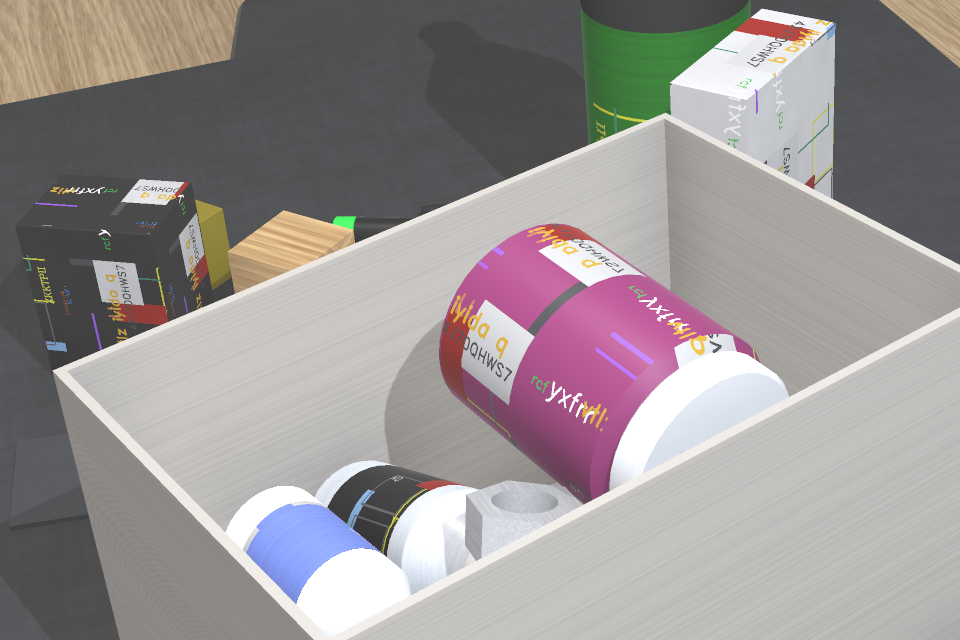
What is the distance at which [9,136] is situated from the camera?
1279mm

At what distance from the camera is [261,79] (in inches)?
51.92

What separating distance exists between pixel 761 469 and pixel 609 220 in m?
0.215

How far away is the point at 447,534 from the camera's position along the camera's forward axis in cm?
73.8

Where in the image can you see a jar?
(593, 361)

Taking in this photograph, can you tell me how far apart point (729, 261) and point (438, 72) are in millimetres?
489

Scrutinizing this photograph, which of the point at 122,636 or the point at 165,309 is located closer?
the point at 122,636

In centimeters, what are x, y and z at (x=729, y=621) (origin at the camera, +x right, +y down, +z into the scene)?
(9.1, 11.0, 70.3)

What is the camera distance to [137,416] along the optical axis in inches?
29.77

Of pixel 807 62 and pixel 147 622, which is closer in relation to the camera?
pixel 147 622

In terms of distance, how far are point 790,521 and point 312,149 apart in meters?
0.599

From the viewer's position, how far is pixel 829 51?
3.039 feet

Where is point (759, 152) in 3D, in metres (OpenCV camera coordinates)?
(0.129, -0.077, 0.890)

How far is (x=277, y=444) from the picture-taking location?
0.804 m

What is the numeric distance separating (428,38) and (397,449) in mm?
566

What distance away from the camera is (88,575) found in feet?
2.927

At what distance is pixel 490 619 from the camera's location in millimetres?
626
